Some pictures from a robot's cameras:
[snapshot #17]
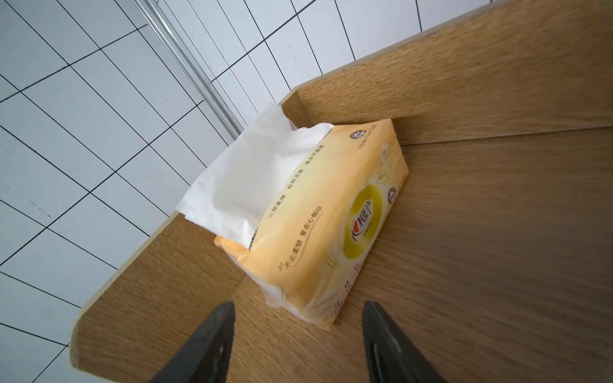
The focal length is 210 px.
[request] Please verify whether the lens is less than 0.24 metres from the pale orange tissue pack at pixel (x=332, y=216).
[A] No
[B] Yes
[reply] B
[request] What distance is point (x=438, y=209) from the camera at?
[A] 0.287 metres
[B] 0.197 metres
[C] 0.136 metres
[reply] C
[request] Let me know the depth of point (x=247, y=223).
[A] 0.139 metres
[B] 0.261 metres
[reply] A
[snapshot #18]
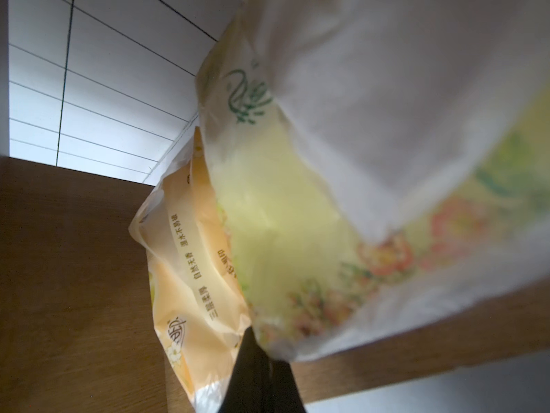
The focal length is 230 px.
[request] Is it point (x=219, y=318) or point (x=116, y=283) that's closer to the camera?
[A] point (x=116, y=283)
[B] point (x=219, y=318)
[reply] B
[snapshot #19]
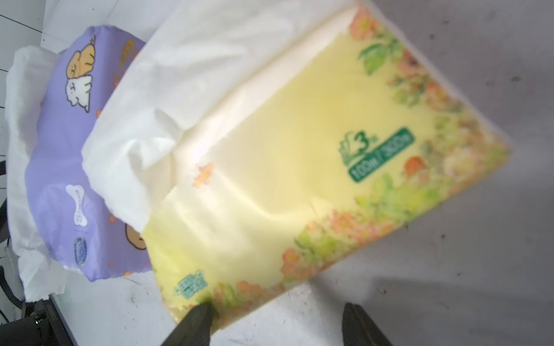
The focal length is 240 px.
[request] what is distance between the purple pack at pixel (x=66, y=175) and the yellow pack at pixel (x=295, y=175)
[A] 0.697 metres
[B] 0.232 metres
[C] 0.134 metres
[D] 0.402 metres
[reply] C
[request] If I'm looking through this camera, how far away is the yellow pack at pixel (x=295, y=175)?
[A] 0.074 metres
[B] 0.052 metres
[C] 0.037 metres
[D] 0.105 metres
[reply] A
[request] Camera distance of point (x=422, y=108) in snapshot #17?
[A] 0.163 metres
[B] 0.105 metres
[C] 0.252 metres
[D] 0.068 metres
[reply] A
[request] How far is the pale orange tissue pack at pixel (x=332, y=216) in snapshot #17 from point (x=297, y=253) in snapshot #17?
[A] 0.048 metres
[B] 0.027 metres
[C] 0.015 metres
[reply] B
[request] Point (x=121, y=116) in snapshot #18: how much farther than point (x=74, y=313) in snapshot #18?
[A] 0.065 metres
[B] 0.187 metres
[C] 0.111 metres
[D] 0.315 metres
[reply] B
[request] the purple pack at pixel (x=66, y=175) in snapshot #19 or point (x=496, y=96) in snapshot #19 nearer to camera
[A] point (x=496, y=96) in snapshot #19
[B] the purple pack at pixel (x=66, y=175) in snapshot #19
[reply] A
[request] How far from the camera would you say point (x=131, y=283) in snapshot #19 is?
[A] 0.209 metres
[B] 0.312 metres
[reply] A
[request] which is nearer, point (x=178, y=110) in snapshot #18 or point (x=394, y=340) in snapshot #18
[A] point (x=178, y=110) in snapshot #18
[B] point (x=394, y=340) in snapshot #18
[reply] B
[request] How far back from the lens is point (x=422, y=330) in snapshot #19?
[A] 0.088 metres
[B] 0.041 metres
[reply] A
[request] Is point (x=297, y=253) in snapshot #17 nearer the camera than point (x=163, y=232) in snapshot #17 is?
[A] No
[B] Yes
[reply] B
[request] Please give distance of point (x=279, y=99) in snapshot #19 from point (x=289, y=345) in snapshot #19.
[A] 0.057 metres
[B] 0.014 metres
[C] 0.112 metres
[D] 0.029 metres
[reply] C
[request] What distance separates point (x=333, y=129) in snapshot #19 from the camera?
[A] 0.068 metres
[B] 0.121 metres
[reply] A
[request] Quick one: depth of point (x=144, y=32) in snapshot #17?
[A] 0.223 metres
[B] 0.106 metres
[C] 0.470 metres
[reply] C
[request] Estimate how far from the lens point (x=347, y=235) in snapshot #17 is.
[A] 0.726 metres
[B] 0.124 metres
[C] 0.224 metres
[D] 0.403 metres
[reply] B
